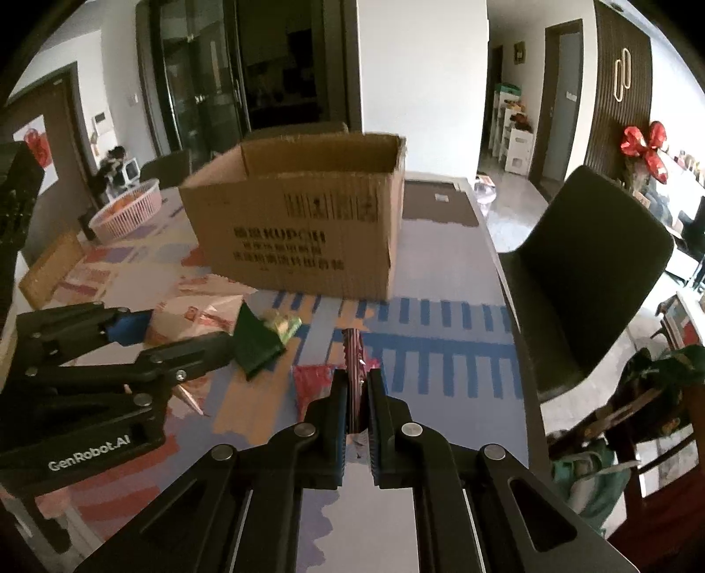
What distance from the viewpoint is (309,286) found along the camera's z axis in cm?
30.4

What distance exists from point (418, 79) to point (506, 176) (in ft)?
7.680

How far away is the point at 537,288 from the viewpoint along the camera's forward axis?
23.97 inches

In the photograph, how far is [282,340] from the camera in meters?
0.262

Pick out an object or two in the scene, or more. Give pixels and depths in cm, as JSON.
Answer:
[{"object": "small yellow-green sweet wrapper", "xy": [282, 324], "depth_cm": 26.9}, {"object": "red packet", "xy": [315, 386], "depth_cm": 22.0}]

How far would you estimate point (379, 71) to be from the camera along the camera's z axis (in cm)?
92.4

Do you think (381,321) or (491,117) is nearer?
(381,321)

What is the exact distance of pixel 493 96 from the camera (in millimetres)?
2659

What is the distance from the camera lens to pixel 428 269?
0.341 metres

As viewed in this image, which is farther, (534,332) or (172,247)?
(534,332)

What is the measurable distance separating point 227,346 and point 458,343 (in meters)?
0.217

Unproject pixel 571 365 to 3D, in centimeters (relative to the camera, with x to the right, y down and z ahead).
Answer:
(47.4, 13.7, 45.0)

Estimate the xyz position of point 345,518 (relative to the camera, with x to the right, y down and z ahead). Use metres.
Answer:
(-0.008, 0.159, 0.155)

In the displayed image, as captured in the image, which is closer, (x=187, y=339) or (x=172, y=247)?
(x=187, y=339)

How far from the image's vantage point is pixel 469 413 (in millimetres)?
209

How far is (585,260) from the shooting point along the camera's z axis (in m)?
0.440

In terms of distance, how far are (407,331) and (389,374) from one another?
54 millimetres

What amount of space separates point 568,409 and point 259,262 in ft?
4.228
